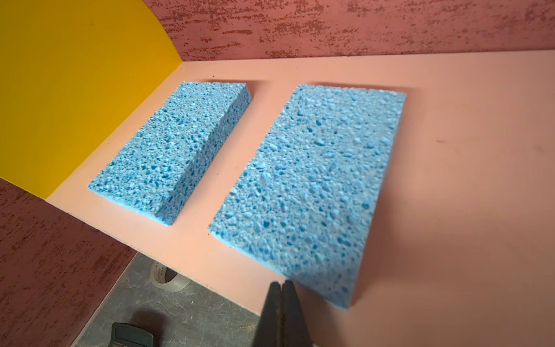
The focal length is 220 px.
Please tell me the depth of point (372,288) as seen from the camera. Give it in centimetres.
9.5 centimetres, roughly.
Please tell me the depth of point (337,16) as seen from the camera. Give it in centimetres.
29.6 centimetres, roughly.
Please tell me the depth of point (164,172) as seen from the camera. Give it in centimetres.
14.8 centimetres, roughly.
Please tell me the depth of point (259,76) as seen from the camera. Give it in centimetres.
21.6 centimetres, roughly.
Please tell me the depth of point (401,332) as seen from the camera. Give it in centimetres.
8.5 centimetres, roughly.
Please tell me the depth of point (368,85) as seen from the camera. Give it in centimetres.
16.8 centimetres, roughly.
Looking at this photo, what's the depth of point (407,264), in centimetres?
The camera is 9.7 centimetres from point (407,264).
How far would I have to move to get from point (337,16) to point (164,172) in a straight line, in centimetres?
approx 29.4 centimetres
